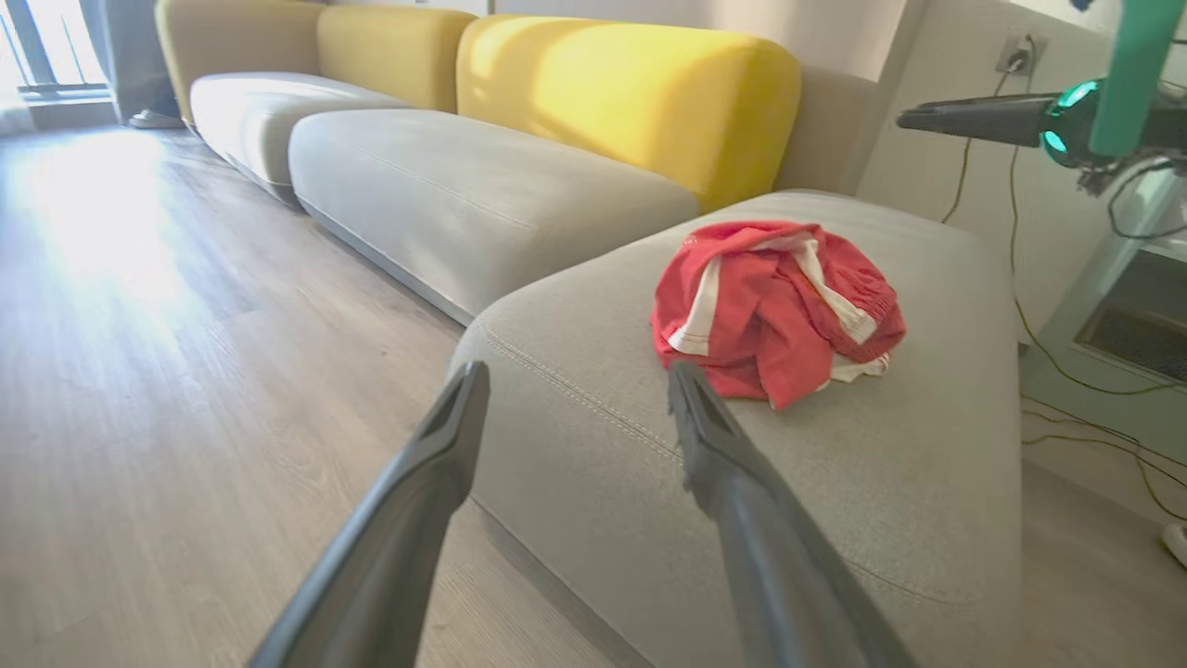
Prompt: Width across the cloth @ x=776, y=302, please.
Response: I'd put it at 159 mm.

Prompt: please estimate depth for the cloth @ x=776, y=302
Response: It's 372 mm away.

